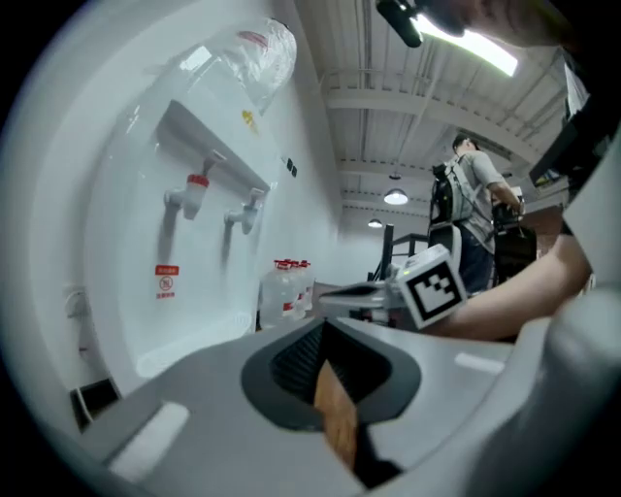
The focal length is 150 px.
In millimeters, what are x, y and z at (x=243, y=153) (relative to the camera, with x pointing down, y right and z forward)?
(-147, -113, 192)

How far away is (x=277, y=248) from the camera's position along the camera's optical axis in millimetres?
1229

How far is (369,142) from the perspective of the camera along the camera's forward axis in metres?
2.552

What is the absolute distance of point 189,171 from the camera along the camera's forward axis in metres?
0.144

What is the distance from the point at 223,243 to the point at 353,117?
9.825 ft

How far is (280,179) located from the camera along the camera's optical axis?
3.651 ft

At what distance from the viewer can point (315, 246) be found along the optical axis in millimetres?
2449

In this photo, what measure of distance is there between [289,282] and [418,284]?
0.922 meters

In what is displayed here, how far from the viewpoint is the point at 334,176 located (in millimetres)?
3369

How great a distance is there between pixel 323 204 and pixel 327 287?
1534mm

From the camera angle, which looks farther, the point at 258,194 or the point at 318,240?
the point at 318,240

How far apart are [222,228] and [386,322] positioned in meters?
0.289

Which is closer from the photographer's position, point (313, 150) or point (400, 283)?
point (400, 283)

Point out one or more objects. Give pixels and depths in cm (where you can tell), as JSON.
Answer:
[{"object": "person", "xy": [475, 194]}, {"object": "dispenser", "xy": [194, 214], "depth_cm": 13.0}]

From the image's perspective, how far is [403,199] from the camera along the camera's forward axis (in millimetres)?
2884

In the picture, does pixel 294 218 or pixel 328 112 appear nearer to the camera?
pixel 294 218

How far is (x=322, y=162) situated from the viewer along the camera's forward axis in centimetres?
223.7

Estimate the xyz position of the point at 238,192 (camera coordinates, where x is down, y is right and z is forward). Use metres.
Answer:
(-0.103, -0.146, 0.248)
